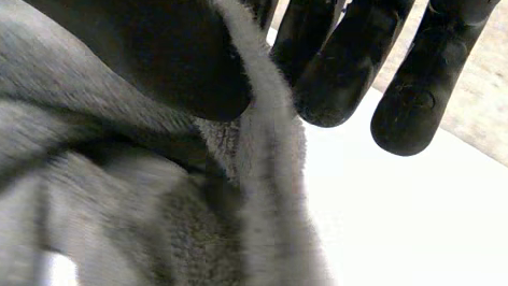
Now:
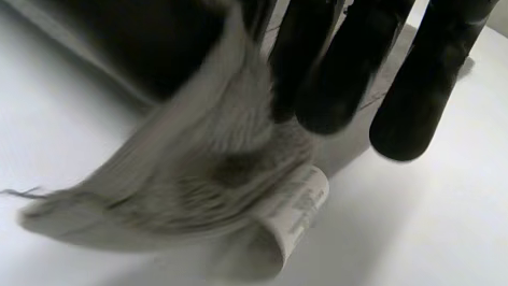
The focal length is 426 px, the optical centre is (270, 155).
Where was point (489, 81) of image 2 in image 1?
[445, 207]
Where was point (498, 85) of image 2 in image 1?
[457, 211]
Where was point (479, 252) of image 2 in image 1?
out of view
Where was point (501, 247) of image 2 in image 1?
out of view
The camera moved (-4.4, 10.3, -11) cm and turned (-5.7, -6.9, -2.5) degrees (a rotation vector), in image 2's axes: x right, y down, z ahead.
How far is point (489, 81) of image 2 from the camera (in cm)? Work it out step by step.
In image 1: (445, 207)
Lens distortion: small
Without the rotation = (445, 207) rotated by (5.7, 6.9, 2.5) degrees = (505, 175)
Disparity in y = 175 - 81 = 94 px
Pixels from centre = 175 - 155 = 20 px
Depth = (focal length * move down - pixels from centre * move ahead) / disparity = (426 * 10.3 - 20 * (-11)) / 94 = (4387.8 - (-220)) / 94 = 4607.8 / 94 = 49.0 cm
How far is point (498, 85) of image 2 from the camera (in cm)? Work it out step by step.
In image 1: (457, 211)
Lens distortion: small
Without the rotation = (457, 211) rotated by (5.7, 6.9, 2.5) degrees = (518, 180)
Disparity in y = 180 - 85 = 95 px
Pixels from centre = 180 - 155 = 25 px
Depth = (focal length * move down - pixels from centre * move ahead) / disparity = (426 * 10.3 - 25 * (-11)) / 95 = (4387.8 - (-275)) / 95 = 4662.8 / 95 = 49.1 cm
